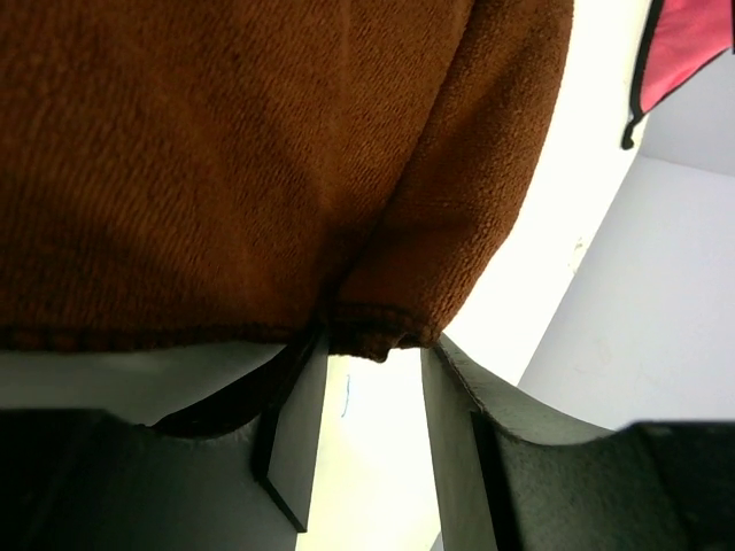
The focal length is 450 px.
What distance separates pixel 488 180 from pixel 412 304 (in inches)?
1.78

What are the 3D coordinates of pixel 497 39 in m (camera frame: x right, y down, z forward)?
(0.039, -0.077, 0.143)

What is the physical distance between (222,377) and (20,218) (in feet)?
0.225

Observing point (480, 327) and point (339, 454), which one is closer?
point (339, 454)

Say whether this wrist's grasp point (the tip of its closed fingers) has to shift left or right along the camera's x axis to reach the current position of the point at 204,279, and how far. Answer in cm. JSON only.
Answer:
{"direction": "left", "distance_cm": 3.6}

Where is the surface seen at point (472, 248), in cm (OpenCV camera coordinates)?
(2.8, -1.0, 13.4)

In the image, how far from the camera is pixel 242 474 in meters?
0.063

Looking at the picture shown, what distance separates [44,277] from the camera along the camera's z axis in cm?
7.4

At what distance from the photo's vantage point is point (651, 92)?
458 mm

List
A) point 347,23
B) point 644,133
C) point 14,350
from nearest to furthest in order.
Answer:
point 14,350 < point 347,23 < point 644,133

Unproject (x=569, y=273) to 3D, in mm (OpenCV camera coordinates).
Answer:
(251, -12, 587)

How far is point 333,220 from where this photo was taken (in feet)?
0.440

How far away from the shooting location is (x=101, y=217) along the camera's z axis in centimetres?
7.5

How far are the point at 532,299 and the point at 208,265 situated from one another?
0.403m

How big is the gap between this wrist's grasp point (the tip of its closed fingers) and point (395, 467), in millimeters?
179

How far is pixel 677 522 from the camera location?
30 millimetres

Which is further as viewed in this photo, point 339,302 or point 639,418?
point 639,418

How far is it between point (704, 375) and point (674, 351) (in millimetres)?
44

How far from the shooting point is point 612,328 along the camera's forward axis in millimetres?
643

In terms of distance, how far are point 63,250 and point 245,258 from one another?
0.132 ft

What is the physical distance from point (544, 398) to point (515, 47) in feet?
1.886

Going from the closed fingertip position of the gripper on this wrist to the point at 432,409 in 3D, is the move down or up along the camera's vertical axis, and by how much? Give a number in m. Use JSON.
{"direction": "down", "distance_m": 0.020}

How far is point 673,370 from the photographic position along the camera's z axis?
0.599m

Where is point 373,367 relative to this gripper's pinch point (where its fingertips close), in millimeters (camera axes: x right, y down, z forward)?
(0, 21, 58)

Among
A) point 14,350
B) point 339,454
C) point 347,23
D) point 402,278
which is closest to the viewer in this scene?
point 14,350

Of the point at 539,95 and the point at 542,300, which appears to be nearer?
the point at 539,95

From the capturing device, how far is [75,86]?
0.213 ft
